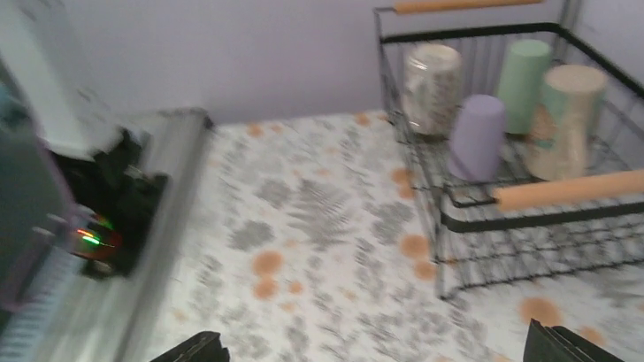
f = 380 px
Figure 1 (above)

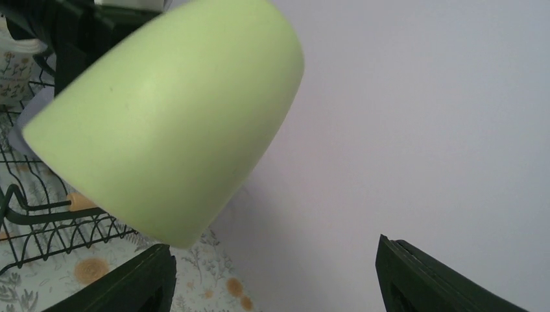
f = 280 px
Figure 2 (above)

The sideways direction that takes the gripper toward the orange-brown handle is left.
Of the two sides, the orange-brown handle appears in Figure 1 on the right.
